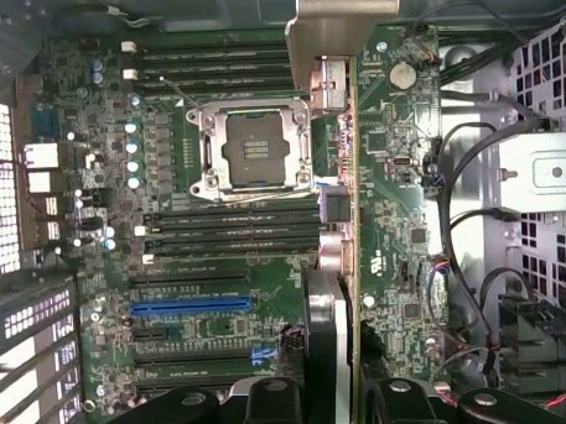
> If you measured straight from the green motherboard @ (222, 272) to pixel (382, 255) with a ruler, what would you get? Give it in millimeters. Leave out the unit.
123
> how far away is the green motherboard @ (222, 272) from the camera in this shot
Give it in millimeters. Leave out the unit.
375
> For my depth test, please say which of pixel (51, 130) and pixel (332, 57) is the farther object.
pixel (51, 130)
> What's the depth of pixel (538, 30) in this frame? Give it in millimeters. Leave out the unit.
353
> Work out how far pixel (382, 255) is from the camera's viewpoint. Give it in millimeters. Leave out the unit.
374
> Where along the depth axis is pixel (473, 318), counting from the camera? Give it in millimeters. Leave out the unit.
380
> Depth reading at pixel (21, 151)? Give it in millimeters. Leave out the unit.
344
